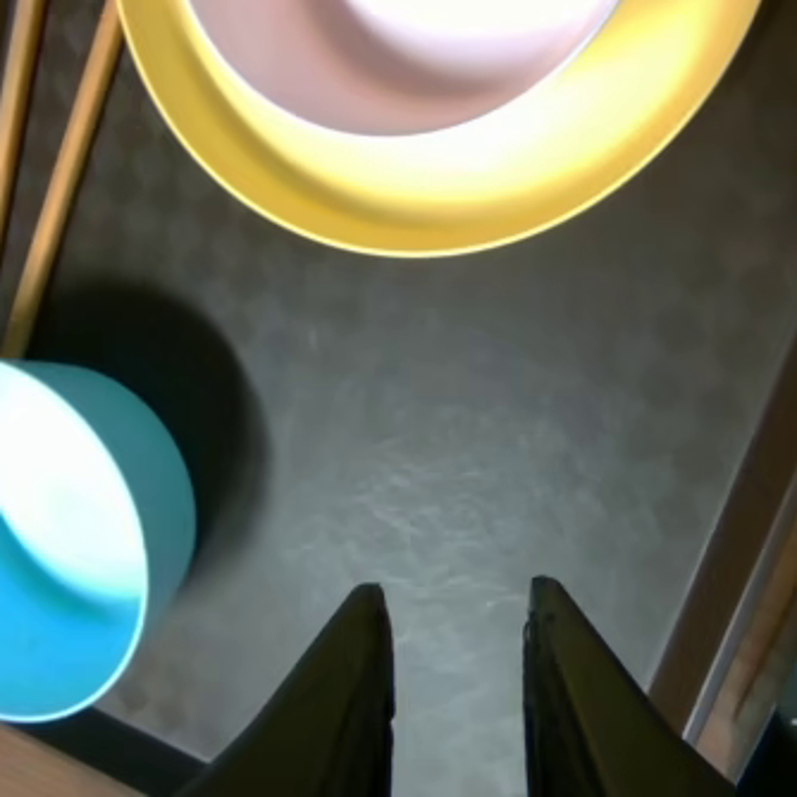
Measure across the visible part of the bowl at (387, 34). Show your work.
Actual size ≈ 9.6 cm
Edges: (208, 36), (590, 36)
Size in the image = 590 - 208 = 382 px
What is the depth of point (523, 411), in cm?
23.6
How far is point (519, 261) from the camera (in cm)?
22.9
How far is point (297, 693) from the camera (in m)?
0.07
